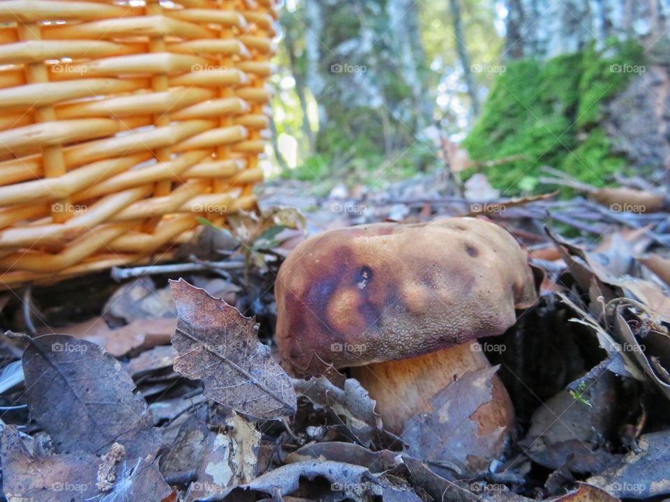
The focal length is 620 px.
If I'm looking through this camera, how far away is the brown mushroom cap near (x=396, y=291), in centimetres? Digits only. 20
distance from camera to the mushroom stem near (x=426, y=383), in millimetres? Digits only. 226
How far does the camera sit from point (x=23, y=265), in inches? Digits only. 10
